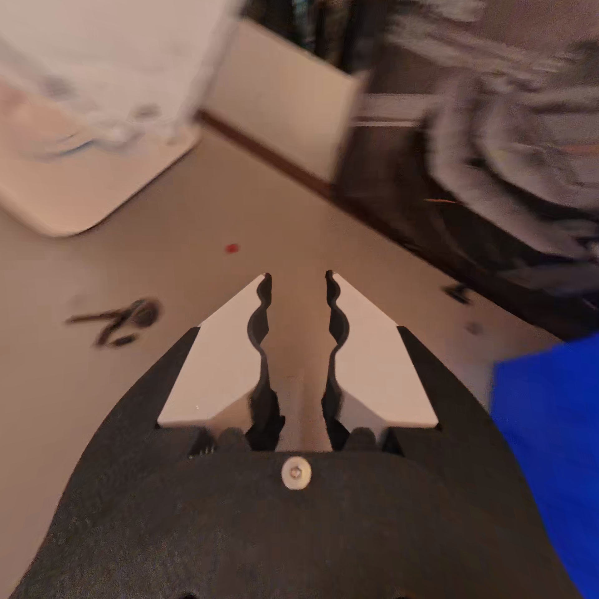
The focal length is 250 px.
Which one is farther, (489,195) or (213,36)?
(489,195)

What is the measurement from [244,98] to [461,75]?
24.3 cm

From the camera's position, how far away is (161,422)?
62 millimetres

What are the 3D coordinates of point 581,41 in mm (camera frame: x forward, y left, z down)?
(103, -115, -106)

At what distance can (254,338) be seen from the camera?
90 mm

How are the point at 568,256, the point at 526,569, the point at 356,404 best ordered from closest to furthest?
the point at 526,569 < the point at 356,404 < the point at 568,256

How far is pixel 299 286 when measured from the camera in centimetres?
22.1

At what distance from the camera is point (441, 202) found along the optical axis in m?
0.19

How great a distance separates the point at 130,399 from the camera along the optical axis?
6.7 cm

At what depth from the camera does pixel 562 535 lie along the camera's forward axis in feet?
0.40

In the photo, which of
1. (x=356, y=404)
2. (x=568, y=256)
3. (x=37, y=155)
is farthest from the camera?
(x=37, y=155)

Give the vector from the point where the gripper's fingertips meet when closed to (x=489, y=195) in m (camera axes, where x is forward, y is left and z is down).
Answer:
(0.016, -0.127, -0.055)

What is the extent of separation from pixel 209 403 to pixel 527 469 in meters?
0.20

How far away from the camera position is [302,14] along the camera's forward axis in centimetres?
130.9

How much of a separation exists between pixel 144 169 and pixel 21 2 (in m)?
0.19

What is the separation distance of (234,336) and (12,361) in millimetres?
207

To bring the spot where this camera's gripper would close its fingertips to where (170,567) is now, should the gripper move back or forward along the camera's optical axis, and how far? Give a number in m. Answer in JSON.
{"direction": "back", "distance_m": 0.114}

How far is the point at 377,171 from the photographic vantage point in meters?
0.20

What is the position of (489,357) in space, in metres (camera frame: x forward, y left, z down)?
(0.217, -0.164, 0.050)

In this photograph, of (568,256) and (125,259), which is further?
(125,259)

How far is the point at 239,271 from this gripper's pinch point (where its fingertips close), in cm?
8.7

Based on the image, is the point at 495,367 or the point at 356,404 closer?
the point at 356,404

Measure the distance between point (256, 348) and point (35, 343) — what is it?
0.679 ft

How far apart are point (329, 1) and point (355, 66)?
2.200ft

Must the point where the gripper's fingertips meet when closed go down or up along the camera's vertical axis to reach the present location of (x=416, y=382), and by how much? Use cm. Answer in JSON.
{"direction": "down", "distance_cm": 3.9}

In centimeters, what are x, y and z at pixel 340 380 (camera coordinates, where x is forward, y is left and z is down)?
(7.3, -1.2, 2.4)

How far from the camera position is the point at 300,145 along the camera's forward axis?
0.900 ft
